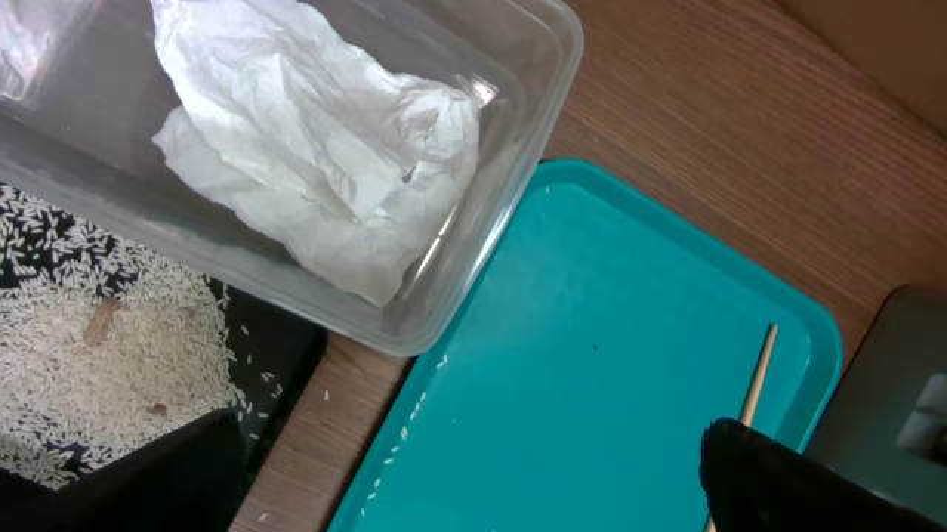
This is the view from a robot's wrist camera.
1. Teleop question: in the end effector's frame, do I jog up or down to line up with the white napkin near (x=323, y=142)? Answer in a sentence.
In the gripper's frame, the vertical direction toward the white napkin near (x=323, y=142) is up.
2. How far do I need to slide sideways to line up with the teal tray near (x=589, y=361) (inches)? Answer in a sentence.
The left/right gap between the gripper fingers and the teal tray near (x=589, y=361) measures 3.3 inches right.
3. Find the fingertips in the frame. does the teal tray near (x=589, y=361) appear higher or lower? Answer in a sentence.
In the frame, the teal tray near (x=589, y=361) appears higher than the fingertips.
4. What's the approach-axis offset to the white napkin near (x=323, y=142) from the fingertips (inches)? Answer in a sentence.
Along the gripper's pointing direction, the white napkin near (x=323, y=142) lies ahead of the fingertips by 7.1 inches.
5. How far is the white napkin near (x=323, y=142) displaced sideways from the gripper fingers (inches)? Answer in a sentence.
The lateral offset of the white napkin near (x=323, y=142) from the gripper fingertips is 3.1 inches left.
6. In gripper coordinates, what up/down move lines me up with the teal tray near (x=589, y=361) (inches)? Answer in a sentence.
In the gripper's frame, the vertical correction needed to align with the teal tray near (x=589, y=361) is 5.6 inches down.
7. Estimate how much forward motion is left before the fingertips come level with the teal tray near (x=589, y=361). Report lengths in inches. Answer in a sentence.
Measured along the approach axis, the fingertips are short of the teal tray near (x=589, y=361) by 8.4 inches.
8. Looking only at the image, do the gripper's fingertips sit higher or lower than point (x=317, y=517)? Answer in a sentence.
The gripper's fingertips are higher in the image.
